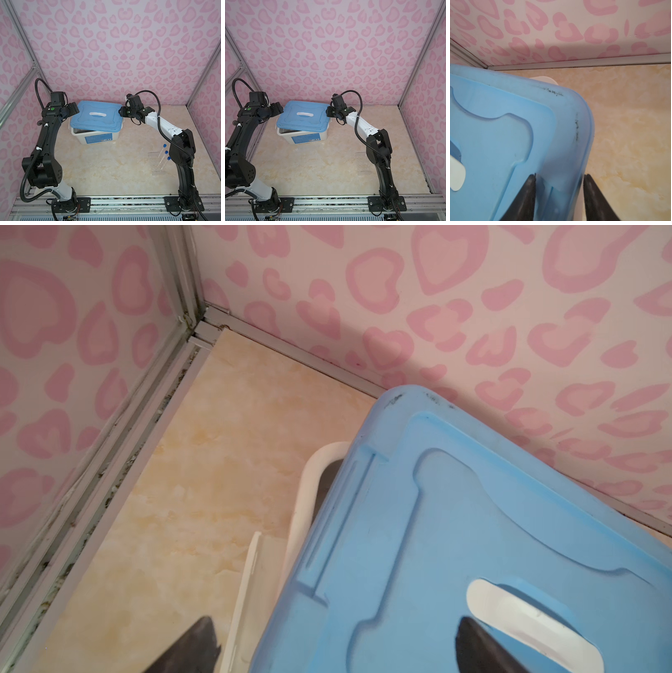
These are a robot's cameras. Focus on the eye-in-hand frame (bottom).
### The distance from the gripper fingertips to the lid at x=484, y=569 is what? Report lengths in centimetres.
15.3 centimetres

